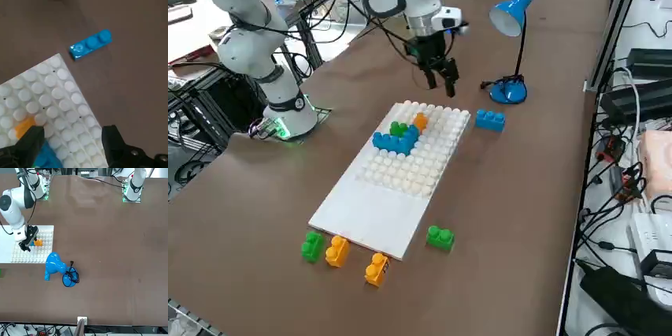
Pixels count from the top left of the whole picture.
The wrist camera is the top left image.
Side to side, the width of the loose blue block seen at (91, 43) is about 3.4 cm.
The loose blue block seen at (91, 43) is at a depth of 28.5 cm.
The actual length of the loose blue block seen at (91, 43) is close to 11.1 cm.
